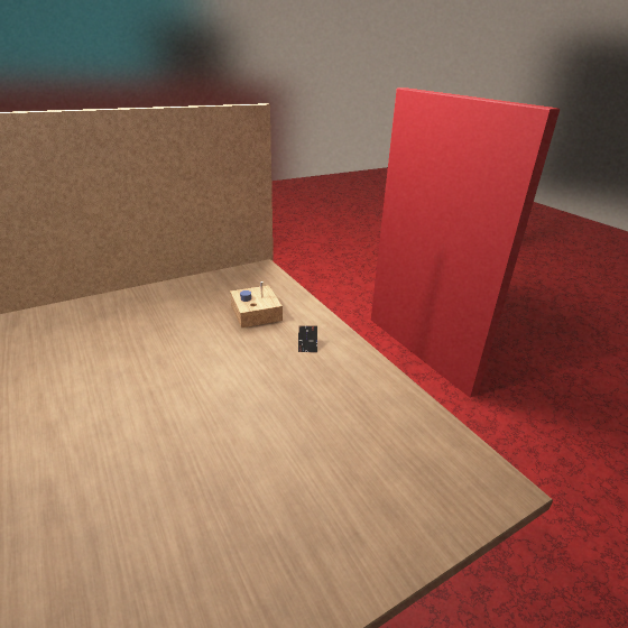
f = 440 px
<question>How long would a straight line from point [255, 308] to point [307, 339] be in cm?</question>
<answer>18.2</answer>
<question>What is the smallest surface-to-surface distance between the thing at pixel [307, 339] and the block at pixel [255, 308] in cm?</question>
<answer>10.7</answer>
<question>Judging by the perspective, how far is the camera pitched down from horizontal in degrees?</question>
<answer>31</answer>
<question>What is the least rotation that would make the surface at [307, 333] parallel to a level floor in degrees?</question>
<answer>39</answer>
